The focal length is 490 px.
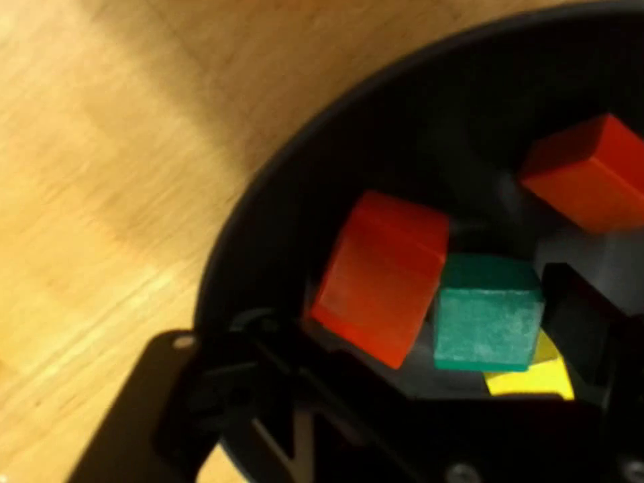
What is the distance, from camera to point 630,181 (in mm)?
126

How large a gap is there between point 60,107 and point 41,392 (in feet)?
0.394

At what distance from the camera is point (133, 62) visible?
148 mm

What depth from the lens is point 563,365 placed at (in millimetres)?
171

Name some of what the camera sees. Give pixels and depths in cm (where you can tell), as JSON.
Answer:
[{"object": "black bowl", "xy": [288, 180]}, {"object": "yellow block", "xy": [533, 380]}, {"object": "red block", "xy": [382, 278], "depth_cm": 14.4}, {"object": "green block", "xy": [489, 329], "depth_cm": 15.3}]

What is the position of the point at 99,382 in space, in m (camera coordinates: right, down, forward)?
(-0.090, 0.057, 0.204)

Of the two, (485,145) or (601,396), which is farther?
(601,396)

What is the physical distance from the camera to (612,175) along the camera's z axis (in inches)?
4.92

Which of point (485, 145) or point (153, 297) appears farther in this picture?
point (153, 297)

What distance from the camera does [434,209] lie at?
164 millimetres

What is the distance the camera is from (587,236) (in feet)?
0.559

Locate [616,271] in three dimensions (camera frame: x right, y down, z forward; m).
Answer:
(0.106, 0.011, 0.173)

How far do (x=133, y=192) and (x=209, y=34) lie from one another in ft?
0.187

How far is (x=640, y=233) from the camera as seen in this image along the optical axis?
164mm

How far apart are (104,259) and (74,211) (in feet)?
0.064

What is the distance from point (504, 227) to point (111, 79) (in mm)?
136

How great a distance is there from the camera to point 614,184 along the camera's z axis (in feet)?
0.417

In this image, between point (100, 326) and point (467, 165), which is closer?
point (467, 165)
